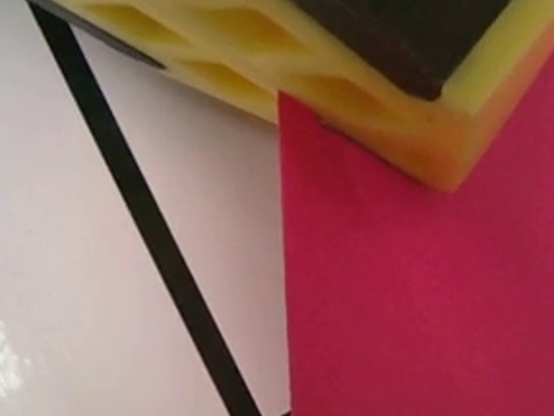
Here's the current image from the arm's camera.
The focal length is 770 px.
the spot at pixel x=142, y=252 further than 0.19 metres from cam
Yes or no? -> no
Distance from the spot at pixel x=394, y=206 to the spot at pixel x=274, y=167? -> 2.5 centimetres
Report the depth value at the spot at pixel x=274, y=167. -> 11.8 centimetres
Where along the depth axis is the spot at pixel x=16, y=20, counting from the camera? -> 11.6 centimetres
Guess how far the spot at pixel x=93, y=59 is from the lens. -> 11.7 centimetres
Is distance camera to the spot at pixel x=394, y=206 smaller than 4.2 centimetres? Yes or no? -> no
